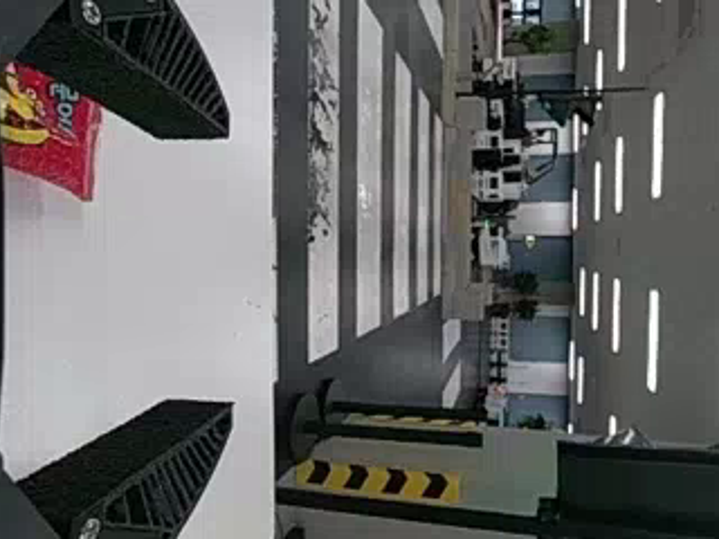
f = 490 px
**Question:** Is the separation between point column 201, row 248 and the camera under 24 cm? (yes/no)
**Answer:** no

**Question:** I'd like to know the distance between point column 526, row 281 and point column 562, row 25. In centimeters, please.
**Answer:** The distance from point column 526, row 281 to point column 562, row 25 is 653.1 cm.

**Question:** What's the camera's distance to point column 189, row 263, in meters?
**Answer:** From the viewpoint of this photo, point column 189, row 263 is 0.471 m away.

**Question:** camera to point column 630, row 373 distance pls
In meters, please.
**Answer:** From where the picture was taken, point column 630, row 373 is about 6.629 m away.

